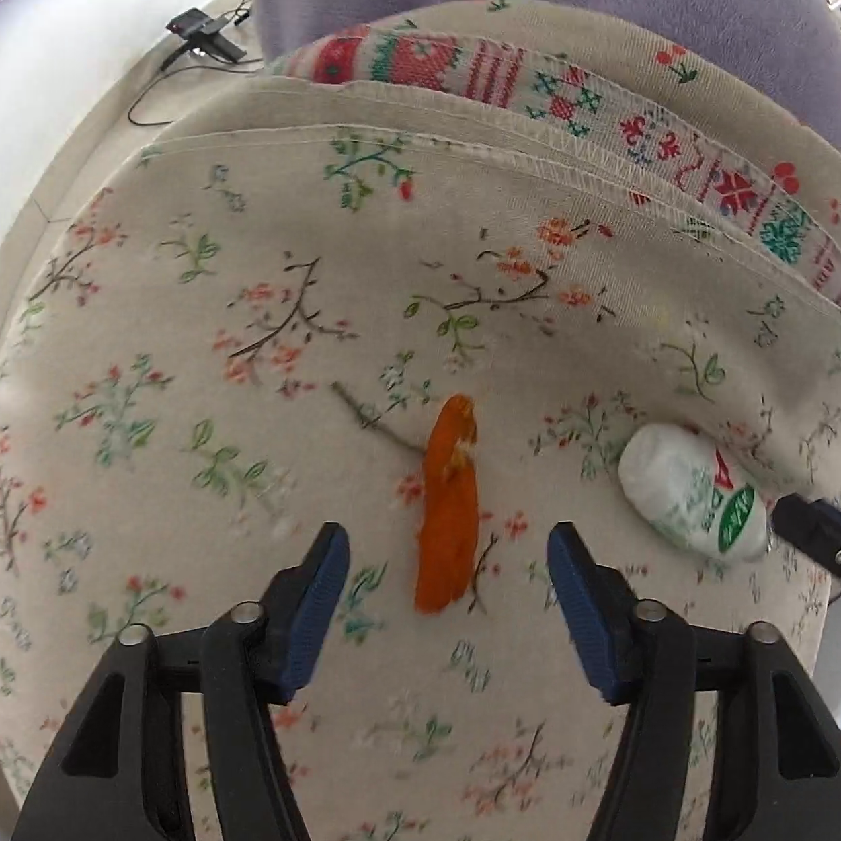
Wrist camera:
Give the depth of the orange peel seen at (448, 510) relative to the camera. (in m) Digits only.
0.151
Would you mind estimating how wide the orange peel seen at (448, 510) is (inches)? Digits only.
0.8
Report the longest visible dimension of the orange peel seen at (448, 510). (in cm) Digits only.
8.3
